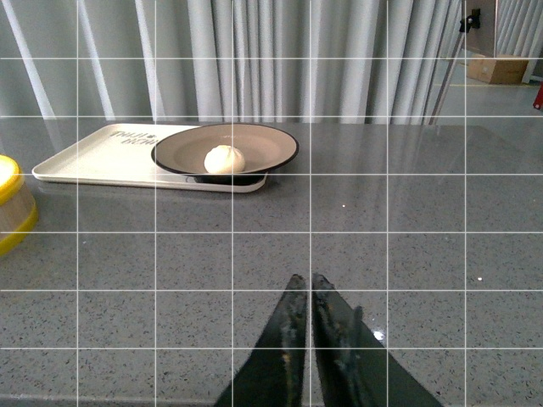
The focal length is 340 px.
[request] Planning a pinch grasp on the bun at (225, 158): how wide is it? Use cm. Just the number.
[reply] 5.6
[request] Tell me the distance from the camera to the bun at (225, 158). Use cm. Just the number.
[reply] 46.6
